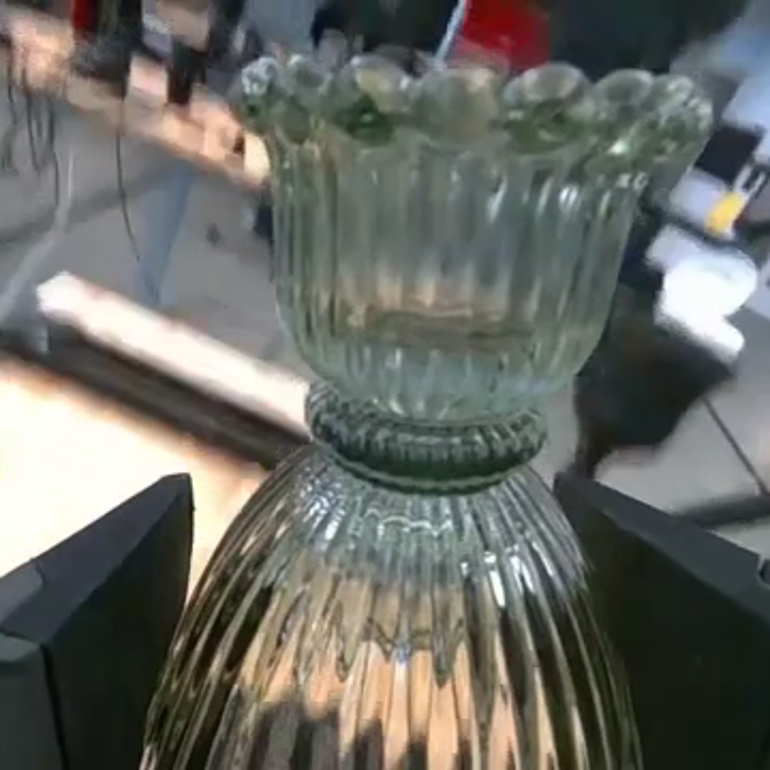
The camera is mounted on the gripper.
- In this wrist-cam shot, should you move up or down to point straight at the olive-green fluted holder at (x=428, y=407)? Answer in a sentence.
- It's up.
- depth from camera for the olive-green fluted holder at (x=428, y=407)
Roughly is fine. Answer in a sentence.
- The camera is 8 centimeters from the olive-green fluted holder at (x=428, y=407).
